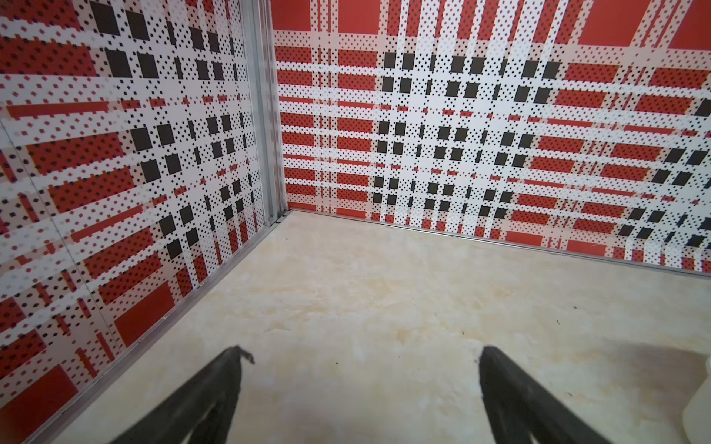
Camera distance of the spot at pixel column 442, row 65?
roughly 40.7cm

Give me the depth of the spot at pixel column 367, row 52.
roughly 41.8cm

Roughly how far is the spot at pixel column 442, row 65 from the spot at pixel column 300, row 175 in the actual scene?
roughly 32.8cm

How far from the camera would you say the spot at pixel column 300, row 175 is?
roughly 54.0cm

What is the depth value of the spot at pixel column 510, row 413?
roughly 7.6cm

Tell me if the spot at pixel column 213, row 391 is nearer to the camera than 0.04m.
no

